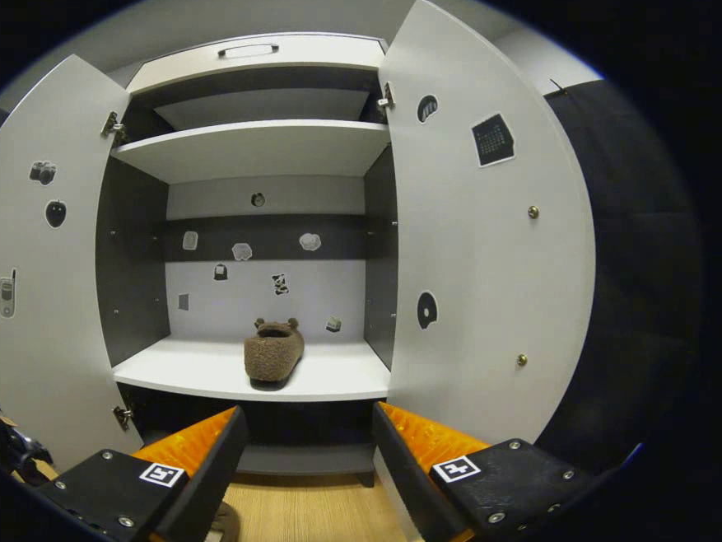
<question>Determine whether pixel 197,431 is located at a distance greater than 5 centimeters from the camera.</question>
<answer>yes</answer>
<question>If I drew a straight line from pixel 500,147 to pixel 267,231, how long would it be, in centimetres? No need to be exact.</question>
<answer>roughly 54 centimeters</answer>
<question>Please report the distance between the lens and pixel 482,266. In centimetres, please. No need to be exact.</question>
<answer>roughly 19 centimeters</answer>
